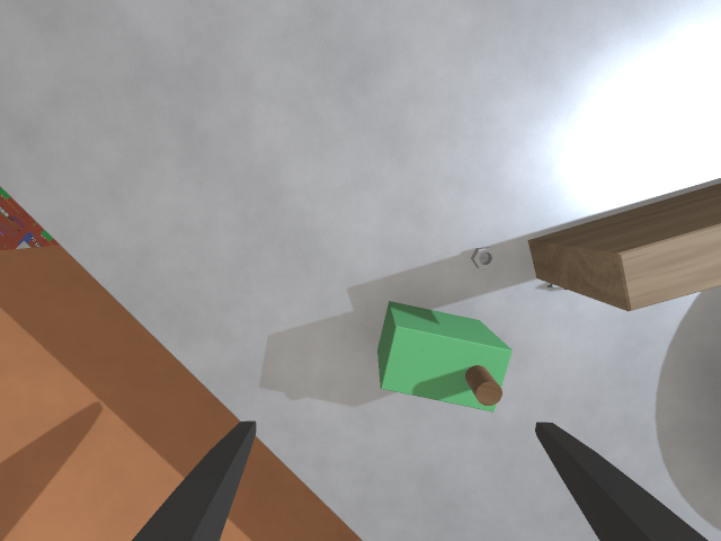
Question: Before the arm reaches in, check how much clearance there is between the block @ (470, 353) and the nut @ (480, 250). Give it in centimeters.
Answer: approximately 3 centimeters

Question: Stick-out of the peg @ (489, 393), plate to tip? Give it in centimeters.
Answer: approximately 2 centimeters

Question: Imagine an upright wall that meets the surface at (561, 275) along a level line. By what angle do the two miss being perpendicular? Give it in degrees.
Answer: approximately 90°

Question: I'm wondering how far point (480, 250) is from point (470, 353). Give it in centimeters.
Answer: approximately 7 centimeters

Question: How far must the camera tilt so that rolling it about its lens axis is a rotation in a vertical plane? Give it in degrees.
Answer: approximately 81°

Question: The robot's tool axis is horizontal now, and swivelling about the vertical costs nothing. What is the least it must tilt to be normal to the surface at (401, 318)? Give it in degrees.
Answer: approximately 0°

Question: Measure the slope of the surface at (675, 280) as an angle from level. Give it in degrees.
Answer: approximately 0°

